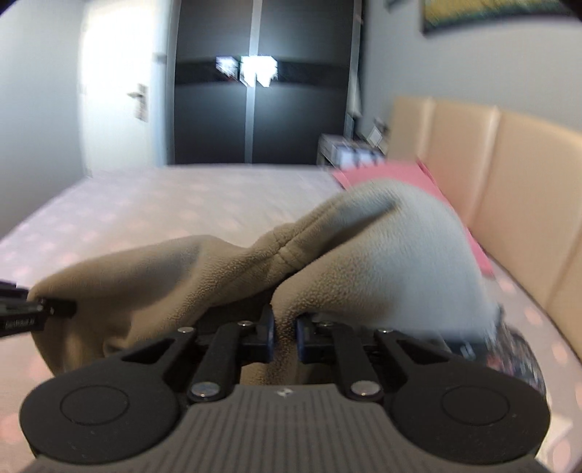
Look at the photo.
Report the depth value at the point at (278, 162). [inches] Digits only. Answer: 96.2
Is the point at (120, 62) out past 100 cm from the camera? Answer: yep
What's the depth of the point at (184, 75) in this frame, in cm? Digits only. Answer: 196.6
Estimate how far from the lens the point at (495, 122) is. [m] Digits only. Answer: 0.693
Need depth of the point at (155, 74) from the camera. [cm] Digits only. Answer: 187.2
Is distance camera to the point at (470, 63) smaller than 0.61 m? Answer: nope
